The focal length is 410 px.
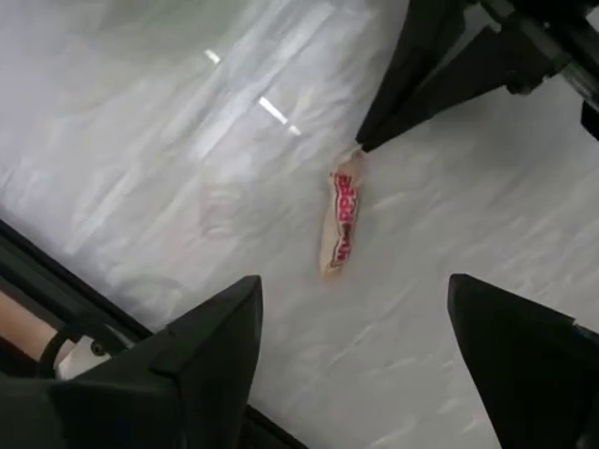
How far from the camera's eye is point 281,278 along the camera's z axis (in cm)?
23.0

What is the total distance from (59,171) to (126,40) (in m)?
0.076

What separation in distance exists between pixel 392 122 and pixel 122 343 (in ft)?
0.571

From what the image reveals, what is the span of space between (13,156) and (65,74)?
1.98 inches

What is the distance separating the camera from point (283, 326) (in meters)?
0.234

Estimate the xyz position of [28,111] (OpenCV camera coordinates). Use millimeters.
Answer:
(-137, -57, 209)

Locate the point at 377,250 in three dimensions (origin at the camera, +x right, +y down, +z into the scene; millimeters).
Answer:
(45, 15, 230)

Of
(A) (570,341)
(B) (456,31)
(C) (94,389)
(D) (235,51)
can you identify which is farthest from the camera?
(D) (235,51)

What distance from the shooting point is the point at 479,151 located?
8.84 inches

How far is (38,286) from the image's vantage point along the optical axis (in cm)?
20.7

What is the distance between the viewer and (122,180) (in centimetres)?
21.7

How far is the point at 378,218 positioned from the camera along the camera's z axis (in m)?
0.228

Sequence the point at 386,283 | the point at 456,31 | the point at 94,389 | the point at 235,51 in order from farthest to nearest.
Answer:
the point at 386,283, the point at 235,51, the point at 456,31, the point at 94,389

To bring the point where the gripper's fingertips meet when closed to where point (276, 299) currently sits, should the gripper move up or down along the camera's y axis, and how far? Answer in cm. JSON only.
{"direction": "down", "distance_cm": 2.3}

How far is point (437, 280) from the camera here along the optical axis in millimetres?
235

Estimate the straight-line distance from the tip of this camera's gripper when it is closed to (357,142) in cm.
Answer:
11.0

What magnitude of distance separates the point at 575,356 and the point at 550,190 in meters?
0.204

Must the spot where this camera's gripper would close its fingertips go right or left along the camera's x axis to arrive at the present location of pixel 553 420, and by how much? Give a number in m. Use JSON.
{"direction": "right", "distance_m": 0.027}

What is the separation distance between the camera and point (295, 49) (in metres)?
0.212

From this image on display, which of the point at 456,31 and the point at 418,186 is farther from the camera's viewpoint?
the point at 418,186

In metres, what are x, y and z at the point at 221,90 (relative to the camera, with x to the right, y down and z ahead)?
(-0.040, -0.070, 0.213)

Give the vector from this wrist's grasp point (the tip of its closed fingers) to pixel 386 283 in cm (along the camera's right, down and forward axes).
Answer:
(3.6, 1.4, 12.5)

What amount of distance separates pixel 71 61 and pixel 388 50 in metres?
0.162

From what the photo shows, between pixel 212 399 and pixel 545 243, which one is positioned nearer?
pixel 212 399

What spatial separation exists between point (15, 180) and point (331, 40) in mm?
179

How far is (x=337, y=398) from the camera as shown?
0.796 ft

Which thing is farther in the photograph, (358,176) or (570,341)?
(358,176)
